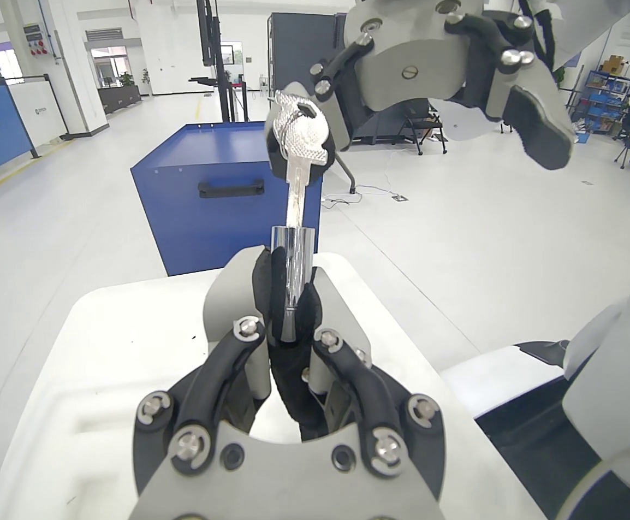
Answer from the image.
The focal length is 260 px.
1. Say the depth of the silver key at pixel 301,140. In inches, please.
About 4.7 in.
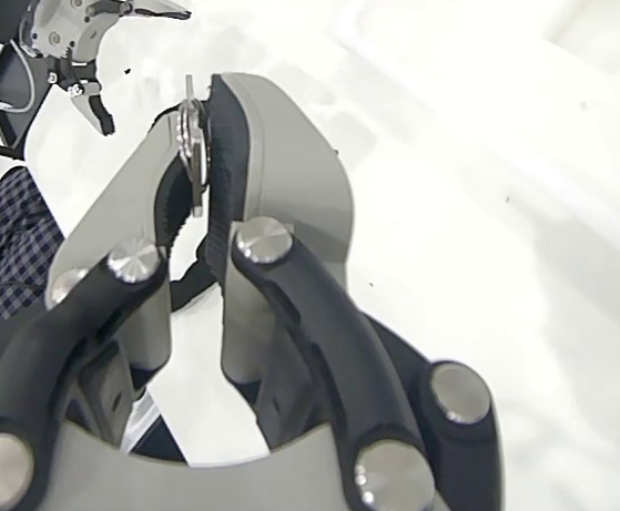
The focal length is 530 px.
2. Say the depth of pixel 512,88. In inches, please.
About 13.6 in.
